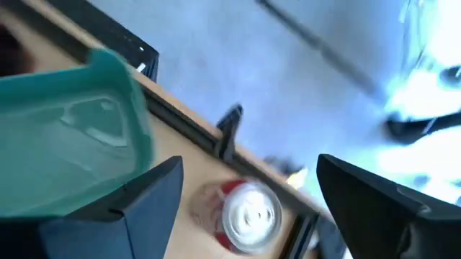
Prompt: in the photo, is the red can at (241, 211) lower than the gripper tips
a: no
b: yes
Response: b

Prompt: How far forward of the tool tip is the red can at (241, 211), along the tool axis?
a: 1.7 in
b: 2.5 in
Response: b

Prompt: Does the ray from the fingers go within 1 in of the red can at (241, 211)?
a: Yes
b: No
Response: b

